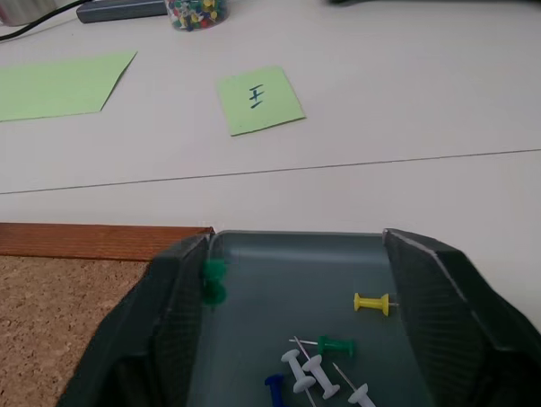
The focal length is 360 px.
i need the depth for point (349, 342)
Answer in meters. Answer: 0.137 m.
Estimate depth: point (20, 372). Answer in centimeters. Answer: 13.4 cm.
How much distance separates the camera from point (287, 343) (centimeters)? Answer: 14.1 cm.
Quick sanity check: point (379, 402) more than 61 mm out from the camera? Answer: Yes.
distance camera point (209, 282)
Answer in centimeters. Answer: 9.7 cm.
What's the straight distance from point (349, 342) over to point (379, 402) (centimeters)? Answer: 2.2 cm.
